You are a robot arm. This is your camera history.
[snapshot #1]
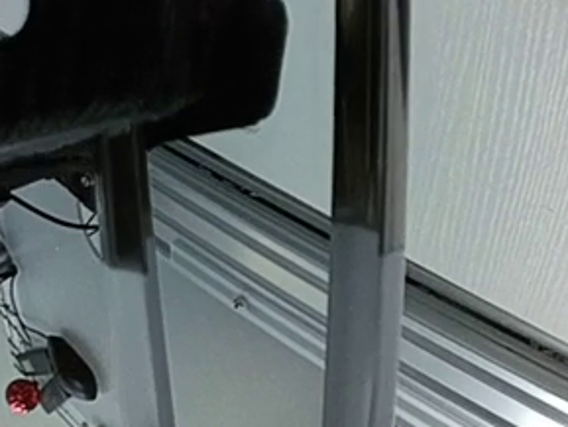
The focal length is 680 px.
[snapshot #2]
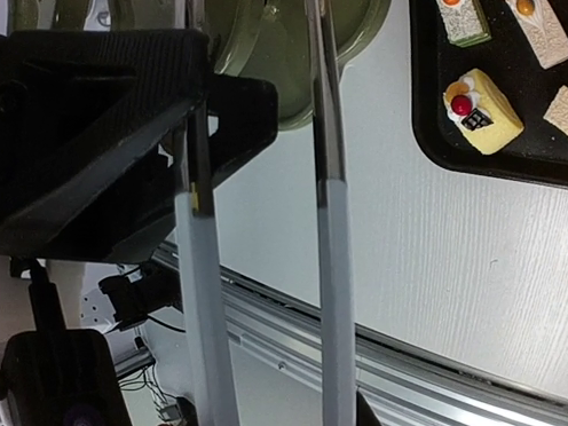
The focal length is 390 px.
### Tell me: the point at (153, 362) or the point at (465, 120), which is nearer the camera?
The point at (465, 120).

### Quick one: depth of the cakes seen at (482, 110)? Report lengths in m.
About 0.235 meters.

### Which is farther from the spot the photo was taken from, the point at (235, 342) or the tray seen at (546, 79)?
The point at (235, 342).

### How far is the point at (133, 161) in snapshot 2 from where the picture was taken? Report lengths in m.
About 0.077 meters.

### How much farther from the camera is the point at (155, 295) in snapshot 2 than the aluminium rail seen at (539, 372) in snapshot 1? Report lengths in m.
0.268 meters.

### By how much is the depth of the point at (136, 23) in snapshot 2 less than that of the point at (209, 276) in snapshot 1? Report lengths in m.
0.213 meters.

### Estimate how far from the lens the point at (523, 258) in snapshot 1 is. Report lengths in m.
About 0.366 meters.

